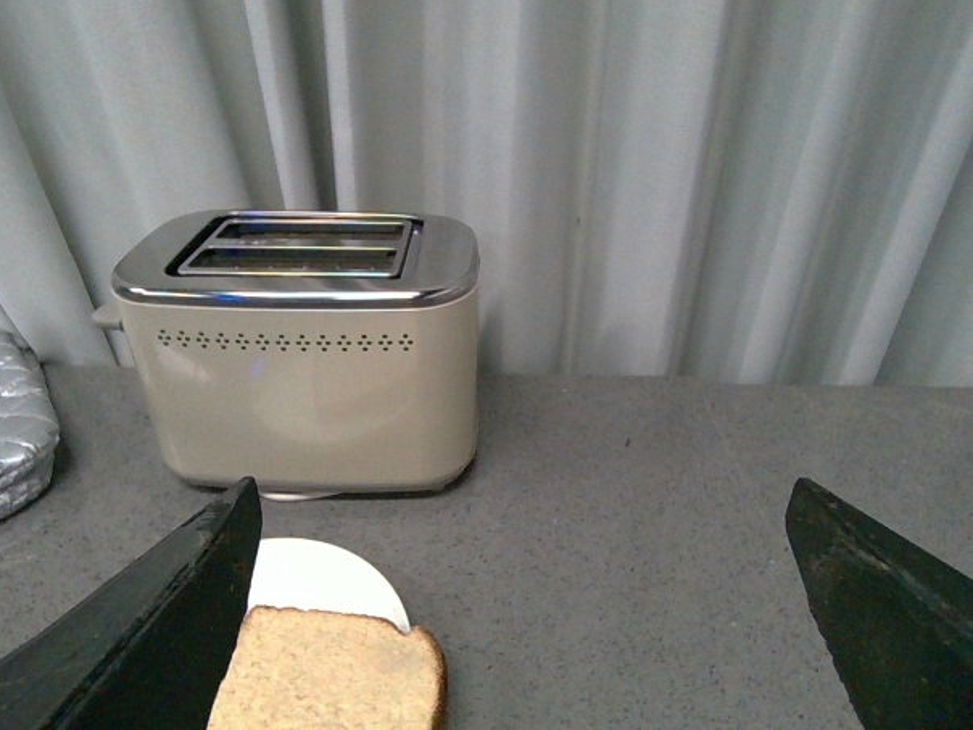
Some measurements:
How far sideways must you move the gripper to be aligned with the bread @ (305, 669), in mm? 94 mm to the left.
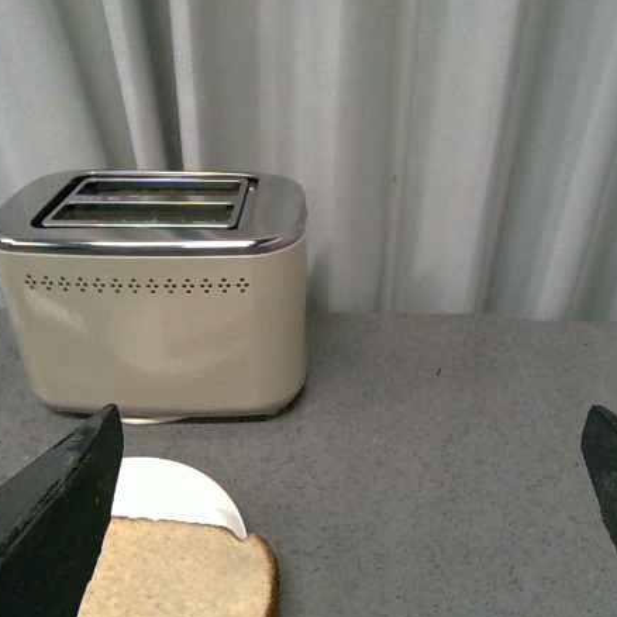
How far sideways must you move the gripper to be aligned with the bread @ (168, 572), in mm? 89 mm to the left.
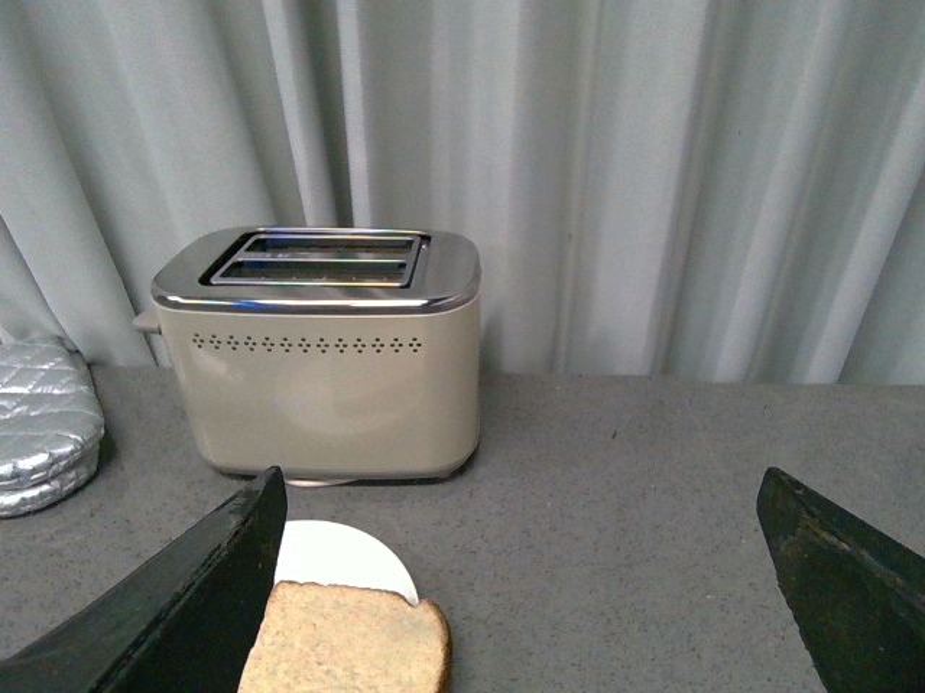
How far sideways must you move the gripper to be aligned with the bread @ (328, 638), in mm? 92 mm to the left.
